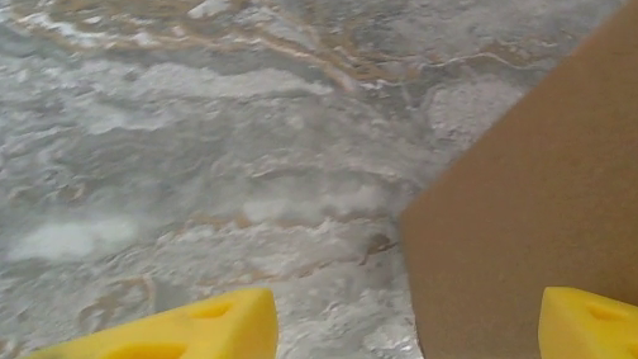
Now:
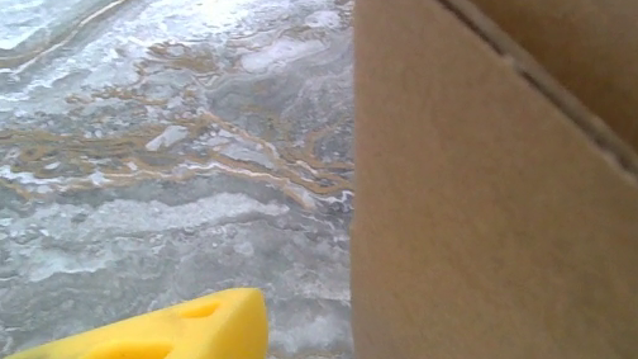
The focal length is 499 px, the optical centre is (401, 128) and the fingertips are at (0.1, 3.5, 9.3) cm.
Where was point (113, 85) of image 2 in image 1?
out of view
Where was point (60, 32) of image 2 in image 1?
out of view
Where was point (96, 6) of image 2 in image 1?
out of view
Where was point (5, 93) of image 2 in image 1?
out of view
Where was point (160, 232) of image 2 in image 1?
[214, 99]
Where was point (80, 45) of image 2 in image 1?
out of view
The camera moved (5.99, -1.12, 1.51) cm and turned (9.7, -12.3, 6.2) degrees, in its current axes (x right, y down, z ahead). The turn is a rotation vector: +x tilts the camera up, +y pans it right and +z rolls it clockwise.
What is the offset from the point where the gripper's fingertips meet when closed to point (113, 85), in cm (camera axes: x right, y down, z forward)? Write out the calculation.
Same point in image 1: out of view, so can't triangulate
Estimated depth ≈ 21.0 cm
Right of the camera ≈ -12.3 cm
Down from the camera ≈ -1.8 cm
From the fingertips = (right, down, depth) - fingertips = (-12.3, -1.8, 21.0) - (0.1, 3.5, 9.3) = (-12.4, -5.3, 11.7) cm
Would closing now pinch that exact spot? no
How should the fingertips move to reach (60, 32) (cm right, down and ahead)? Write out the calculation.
Same point in image 1: out of view, so can't triangulate
Estimated depth ≈ 22.0 cm
Right of the camera ≈ -15.3 cm
Down from the camera ≈ -4.3 cm
From the fingertips = (right, down, depth) - fingertips = (-15.3, -4.3, 22.0) - (0.1, 3.5, 9.3) = (-15.4, -7.8, 12.7) cm
Would closing now pinch that exact spot? no
